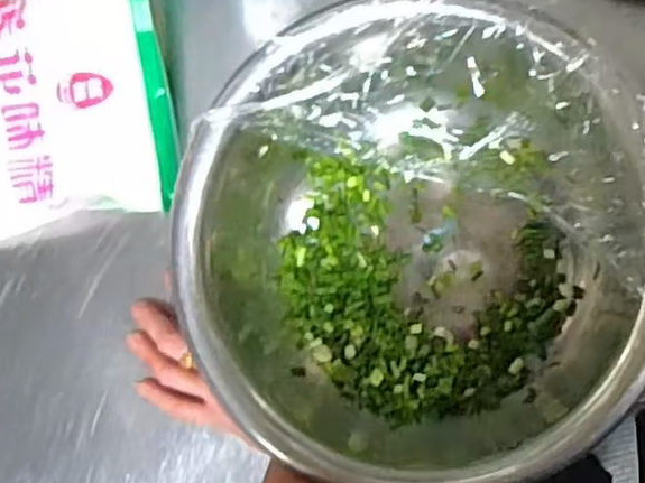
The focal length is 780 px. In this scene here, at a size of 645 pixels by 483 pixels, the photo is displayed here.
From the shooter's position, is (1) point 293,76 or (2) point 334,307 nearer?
(1) point 293,76

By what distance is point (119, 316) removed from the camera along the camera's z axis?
59.2 centimetres

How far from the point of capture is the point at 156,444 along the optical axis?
1.918 feet

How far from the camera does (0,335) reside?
62.3cm

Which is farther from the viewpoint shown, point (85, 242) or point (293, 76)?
point (85, 242)

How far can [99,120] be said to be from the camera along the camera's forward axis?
1.843 feet

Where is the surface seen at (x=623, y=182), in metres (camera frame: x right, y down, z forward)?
(0.163, -0.032, 0.402)

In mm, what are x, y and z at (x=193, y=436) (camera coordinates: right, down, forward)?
(-89, 140, 574)

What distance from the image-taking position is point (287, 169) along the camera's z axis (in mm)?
523

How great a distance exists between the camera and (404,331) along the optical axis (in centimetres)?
52.7

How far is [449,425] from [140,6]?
1.172ft

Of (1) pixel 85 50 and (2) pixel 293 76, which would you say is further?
(1) pixel 85 50

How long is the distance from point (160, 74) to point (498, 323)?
0.957ft

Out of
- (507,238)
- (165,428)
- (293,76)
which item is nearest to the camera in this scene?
(293,76)

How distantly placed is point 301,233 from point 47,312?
20.8 centimetres

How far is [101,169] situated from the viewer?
556mm

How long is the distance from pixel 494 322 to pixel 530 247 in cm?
5.6

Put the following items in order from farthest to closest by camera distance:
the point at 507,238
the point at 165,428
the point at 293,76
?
the point at 165,428 → the point at 507,238 → the point at 293,76

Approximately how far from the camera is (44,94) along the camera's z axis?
0.56 meters

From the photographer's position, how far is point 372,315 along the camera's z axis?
1.740 feet

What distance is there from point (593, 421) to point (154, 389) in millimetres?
310

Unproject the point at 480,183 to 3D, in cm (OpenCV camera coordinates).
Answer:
(10.8, -3.9, 51.7)

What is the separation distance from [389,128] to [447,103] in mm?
42
